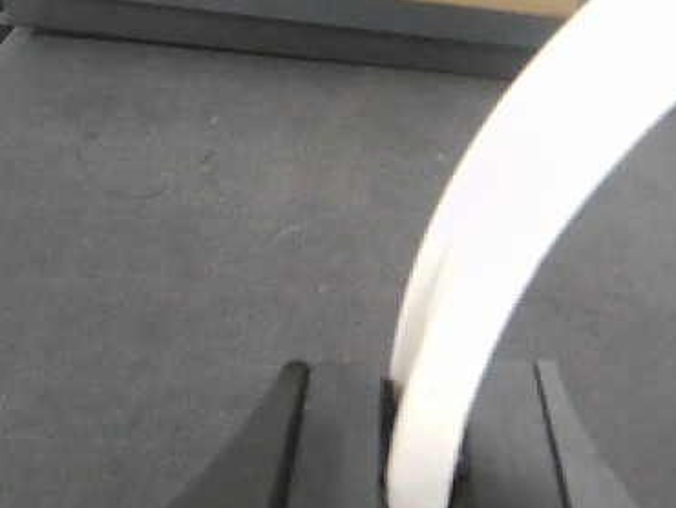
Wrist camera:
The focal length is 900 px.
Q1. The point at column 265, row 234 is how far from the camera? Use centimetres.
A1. Approximately 66.2 centimetres

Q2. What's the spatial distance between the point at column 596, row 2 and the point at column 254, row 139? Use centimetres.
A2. Approximately 68.8 centimetres

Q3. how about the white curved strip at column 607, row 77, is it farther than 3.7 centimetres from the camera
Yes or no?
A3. Yes

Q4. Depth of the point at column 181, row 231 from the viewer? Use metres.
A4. Approximately 0.655 metres

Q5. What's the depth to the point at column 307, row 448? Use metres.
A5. Approximately 0.094 metres

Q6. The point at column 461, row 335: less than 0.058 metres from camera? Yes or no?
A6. No

